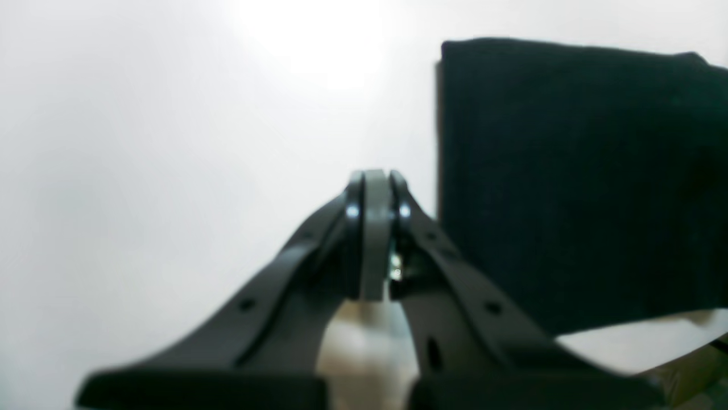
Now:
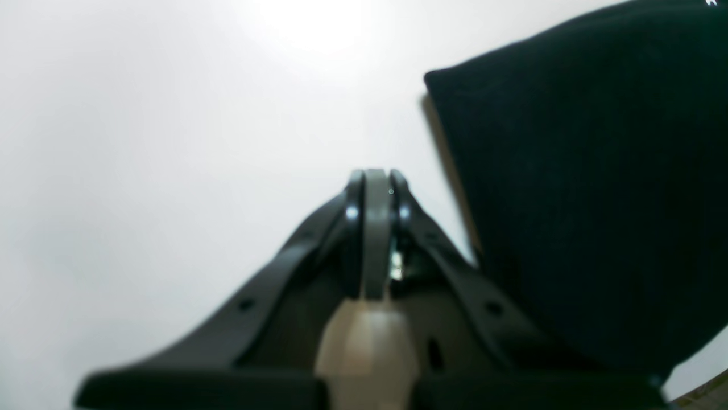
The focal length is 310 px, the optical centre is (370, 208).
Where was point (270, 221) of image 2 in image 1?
hidden
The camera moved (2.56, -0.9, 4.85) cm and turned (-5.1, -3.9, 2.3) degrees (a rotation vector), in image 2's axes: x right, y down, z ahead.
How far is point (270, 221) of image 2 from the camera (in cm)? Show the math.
Same point in image 1: hidden, so can't triangulate
Depth by eye ≈ 11.6 cm
